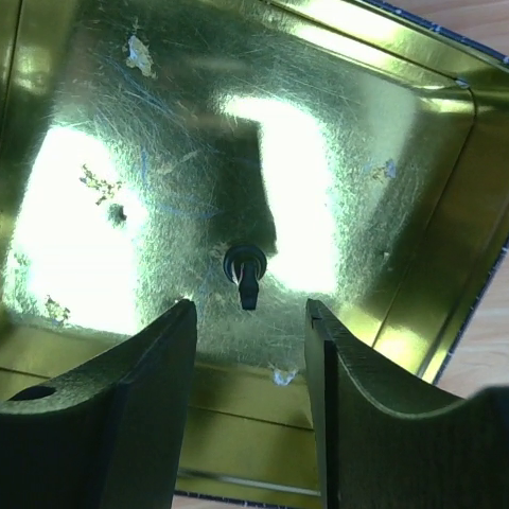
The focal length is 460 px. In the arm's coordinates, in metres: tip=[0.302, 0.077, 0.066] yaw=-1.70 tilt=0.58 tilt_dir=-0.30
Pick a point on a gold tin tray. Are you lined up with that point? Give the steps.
Gold tin tray: at (158, 132)
Going straight down, the gripper lands at: (247, 294)
Gap right in the image ≈ -0.030 m
Gap up in the image ≈ 0.056 m
Image right, in the arm's axes = (cos(yaw), sin(yaw)) = (cos(-1.70), sin(-1.70)) = (-0.129, -0.992)
Image up, in the arm's axes = (-sin(yaw), cos(yaw)) = (0.992, -0.129)
Move = gap right × image right + gap up × image up = -0.030 × (-0.129, -0.992) + 0.056 × (0.992, -0.129) = (0.059, 0.023) m
Target = tip + move = (0.302, 0.077) + (0.059, 0.023) = (0.361, 0.100) m
Distance to move = √(0.059² + 0.023²) = 0.063 m
Lined up (within 0.02 m)? 0.063 ≥ 0.02, so no
